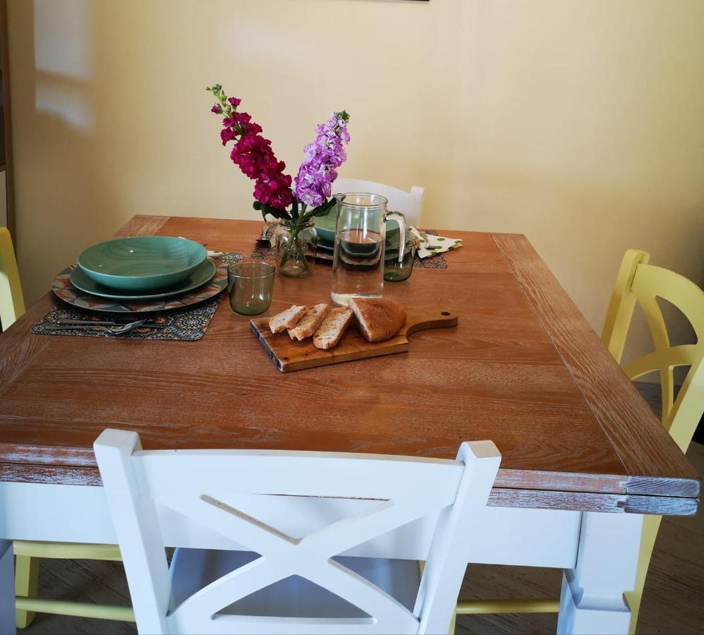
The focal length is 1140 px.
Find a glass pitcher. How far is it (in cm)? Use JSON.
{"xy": [362, 246], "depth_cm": 207.9}
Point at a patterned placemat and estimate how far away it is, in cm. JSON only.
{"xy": [171, 320], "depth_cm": 203.6}
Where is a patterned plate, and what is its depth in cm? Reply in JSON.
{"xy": [136, 306], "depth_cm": 205.5}
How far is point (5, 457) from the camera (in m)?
1.613
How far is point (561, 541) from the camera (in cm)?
168.7
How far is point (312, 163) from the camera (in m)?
2.158
